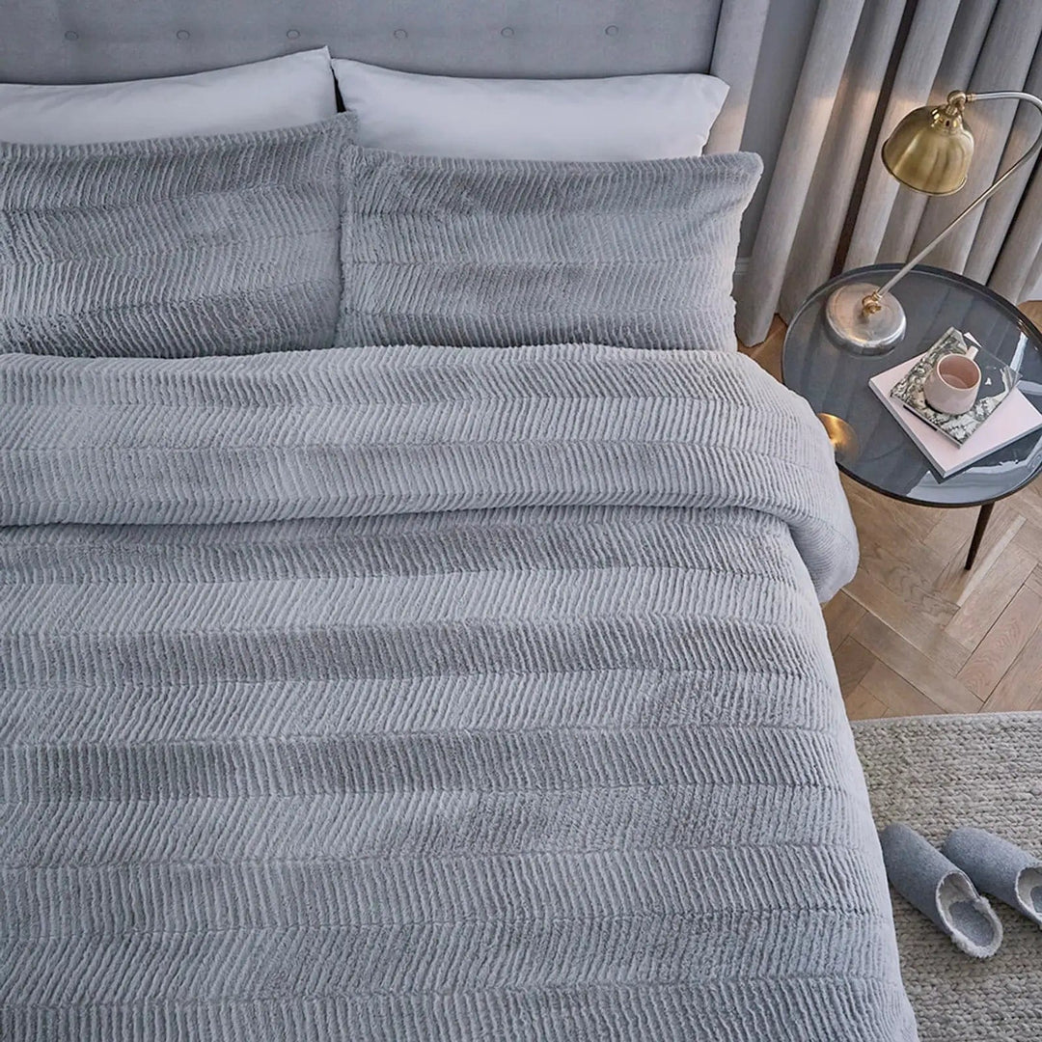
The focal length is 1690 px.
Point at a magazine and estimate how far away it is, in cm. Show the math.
Position in the image: (986, 395)
Endpoints: (901, 403), (1013, 370)
Span in the image = √((1013 − 901)² + (403 − 370)²) = 117 px
Actual span ≈ 20.5 cm
Distance = focal length × actual span ÷ span in the image = 1690 × 20.5 ÷ 117 = 296.1 cm
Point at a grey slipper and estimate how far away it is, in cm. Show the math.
Position in the image: (940, 891)
Endpoints: (883, 830), (997, 950)
Span in the image = √((997 − 883)² + (950 − 830)²) = 166 px
Actual span ≈ 28.7 cm
Distance = focal length × actual span ÷ span in the image = 1690 × 28.7 ÷ 166 = 292.2 cm
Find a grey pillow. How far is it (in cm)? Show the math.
Position in the image: (543, 251)
Endpoints: (342, 251), (737, 248)
Span in the image = √((737 − 342)² + (251 − 248)²) = 395 px
Actual span ≈ 64.8 cm
Distance = focal length × actual span ÷ span in the image = 1690 × 64.8 ÷ 395 = 277.2 cm
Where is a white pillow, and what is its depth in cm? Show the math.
Position in the image: (533, 115)
Endpoints: (345, 105), (714, 118)
Span in the image = √((714 − 345)² + (118 − 105)²) = 369 px
Actual span ≈ 63.9 cm
Distance = focal length × actual span ÷ span in the image = 1690 × 63.9 ÷ 369 = 292.7 cm
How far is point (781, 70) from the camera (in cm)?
331.9
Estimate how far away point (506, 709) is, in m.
2.48
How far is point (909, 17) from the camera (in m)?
3.14
